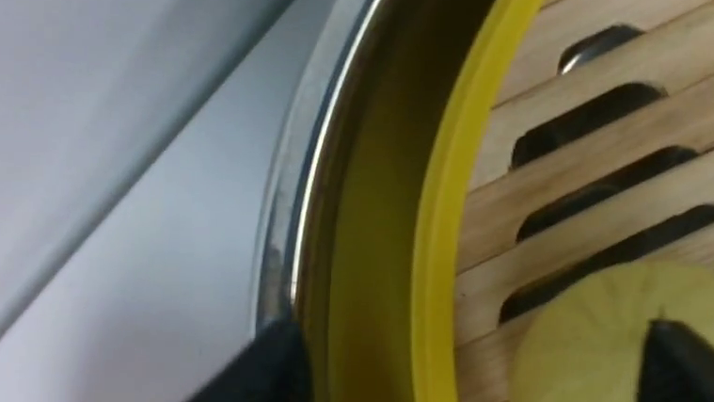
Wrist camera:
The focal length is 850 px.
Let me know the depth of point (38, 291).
Around 8.8in.
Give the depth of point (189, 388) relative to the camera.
That's 8.5in.
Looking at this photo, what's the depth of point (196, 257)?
8.5in from the camera.
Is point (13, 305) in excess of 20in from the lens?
no
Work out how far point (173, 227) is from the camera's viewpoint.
Roughly 8.6in from the viewpoint.
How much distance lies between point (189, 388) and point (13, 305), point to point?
1.9in or so.
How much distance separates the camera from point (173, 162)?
8.5in or so.
